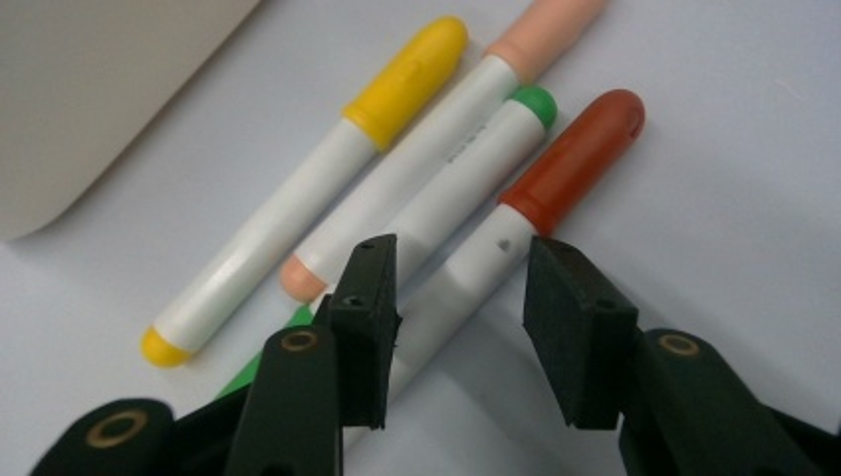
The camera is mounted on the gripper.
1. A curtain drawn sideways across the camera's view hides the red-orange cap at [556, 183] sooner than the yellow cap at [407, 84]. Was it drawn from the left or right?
Right.
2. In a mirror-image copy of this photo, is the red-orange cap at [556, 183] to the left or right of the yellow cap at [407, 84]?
Left.
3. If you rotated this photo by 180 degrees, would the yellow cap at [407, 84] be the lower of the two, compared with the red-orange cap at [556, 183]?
Yes.
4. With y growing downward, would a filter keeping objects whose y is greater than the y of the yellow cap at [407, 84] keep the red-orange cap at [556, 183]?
Yes.
